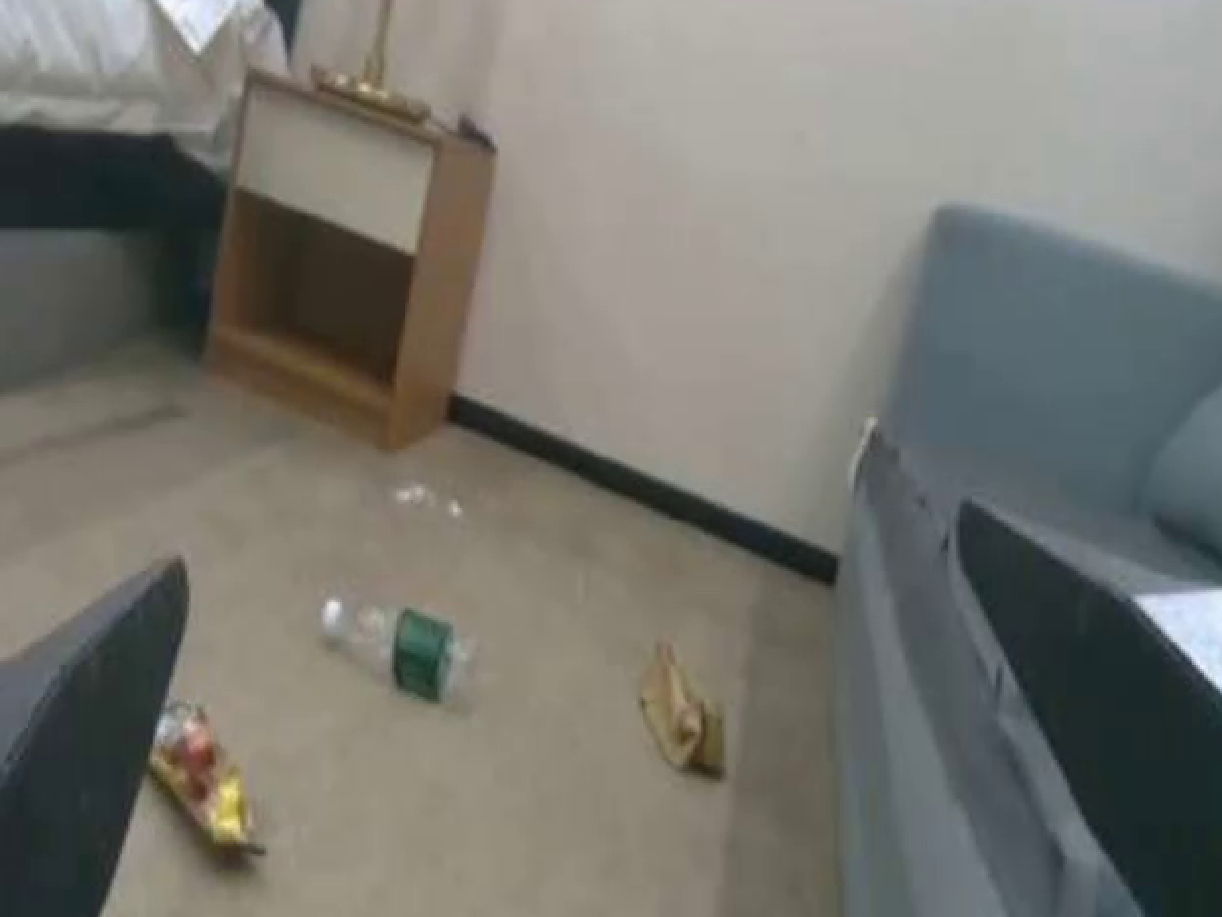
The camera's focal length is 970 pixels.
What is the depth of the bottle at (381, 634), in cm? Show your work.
True span: about 17.4 cm
Opposite edges: (323, 605), (467, 678)
Span in the image = sqrt((467 - 323)^2 + (678 - 605)^2) = 161 px
Depth = focal length * true span / span in the image = 970 * 17.4 / 161 = 104.8 cm
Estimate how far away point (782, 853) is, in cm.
102.5
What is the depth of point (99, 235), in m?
1.611
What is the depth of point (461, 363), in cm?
204.5
